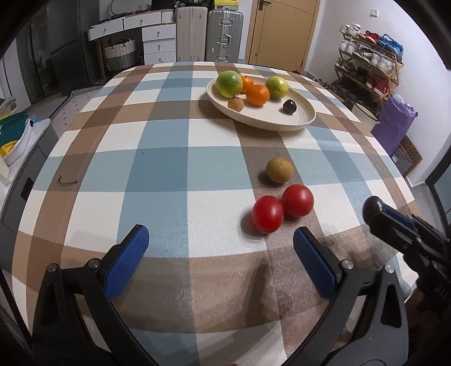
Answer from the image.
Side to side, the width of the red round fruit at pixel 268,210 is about 0.033 metres.
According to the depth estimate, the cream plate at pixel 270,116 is 0.310 metres from the camera.
